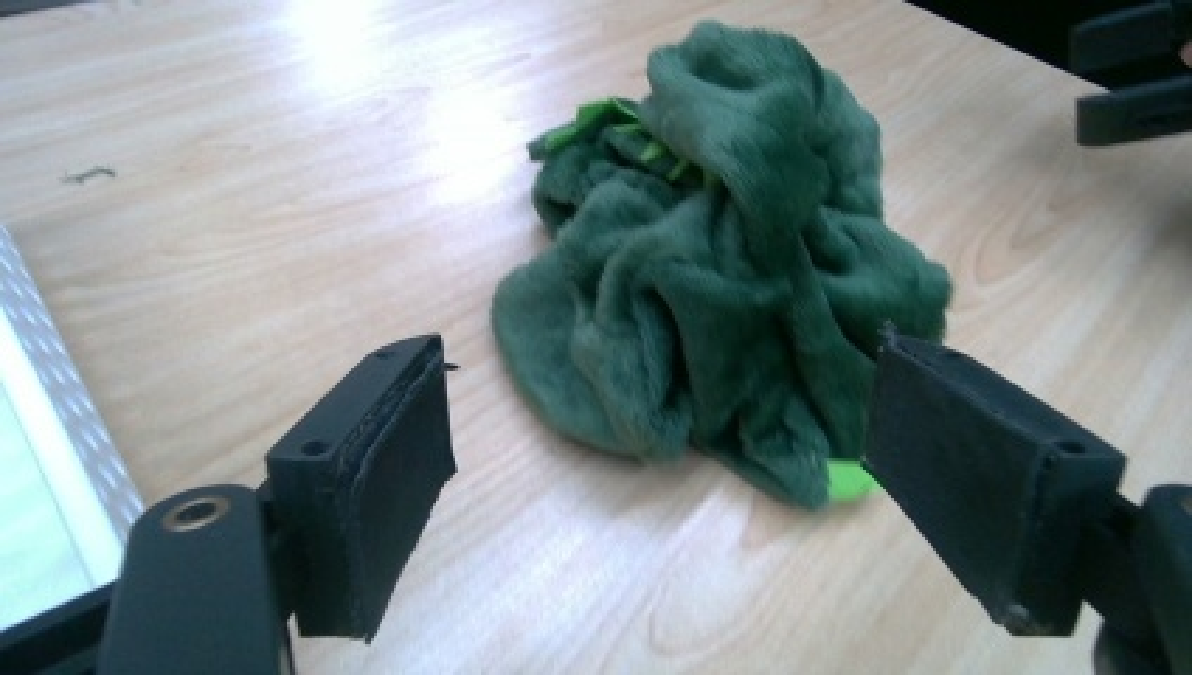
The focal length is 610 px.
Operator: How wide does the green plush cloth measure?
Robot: 15.5 centimeters
